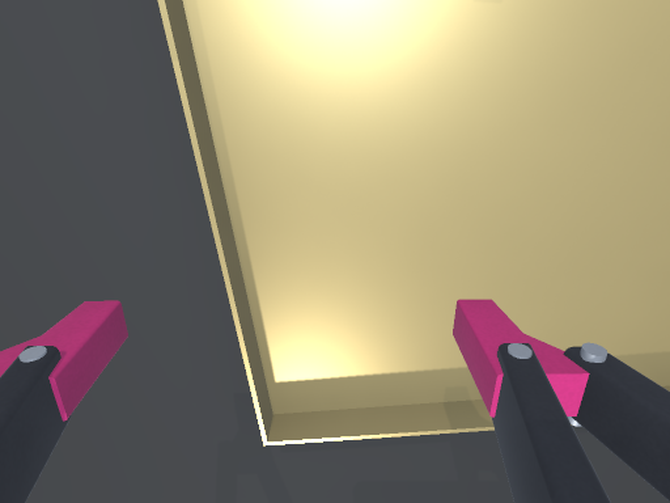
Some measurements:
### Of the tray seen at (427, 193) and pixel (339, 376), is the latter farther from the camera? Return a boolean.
True

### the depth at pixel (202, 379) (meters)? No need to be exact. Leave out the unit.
0.21

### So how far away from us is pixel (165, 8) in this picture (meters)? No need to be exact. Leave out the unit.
0.13

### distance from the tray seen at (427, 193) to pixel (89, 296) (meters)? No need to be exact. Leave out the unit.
0.15

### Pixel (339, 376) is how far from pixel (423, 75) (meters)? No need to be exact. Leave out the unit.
0.13

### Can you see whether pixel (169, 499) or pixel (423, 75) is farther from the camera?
pixel (169, 499)

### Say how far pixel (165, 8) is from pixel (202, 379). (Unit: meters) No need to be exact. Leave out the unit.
0.16

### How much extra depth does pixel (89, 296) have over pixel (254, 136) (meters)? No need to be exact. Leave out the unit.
0.03

